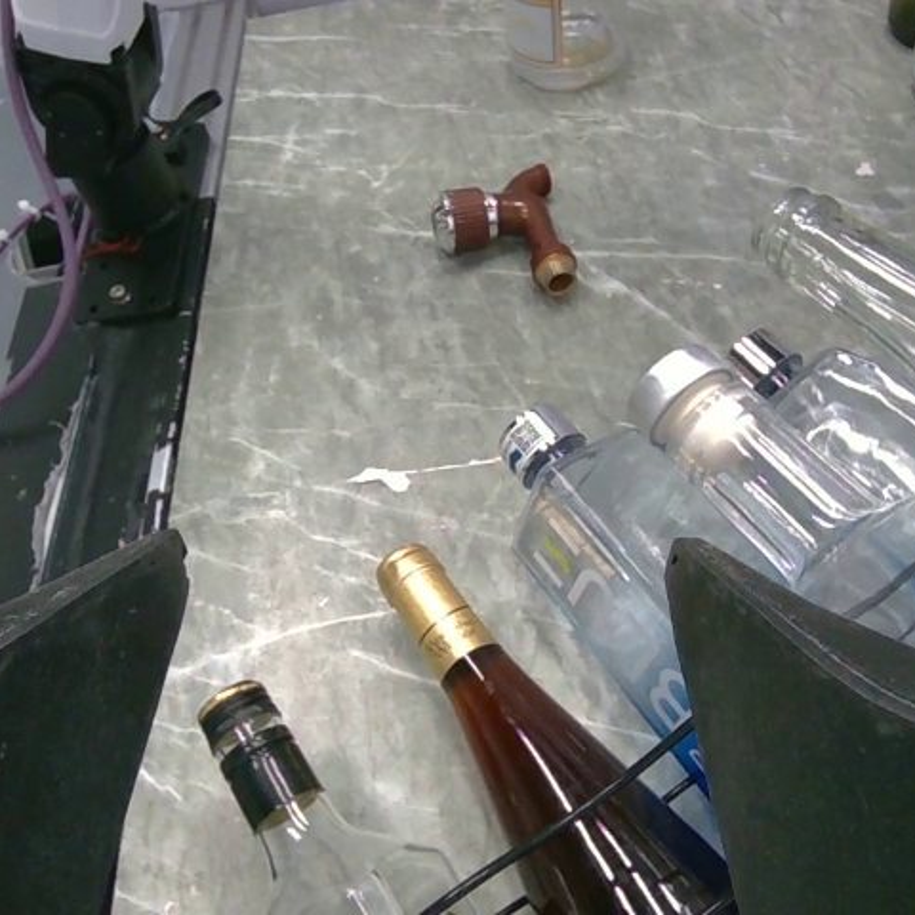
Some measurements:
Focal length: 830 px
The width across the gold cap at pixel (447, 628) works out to 26 millimeters.
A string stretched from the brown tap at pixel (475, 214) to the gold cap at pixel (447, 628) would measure 272 millimeters.
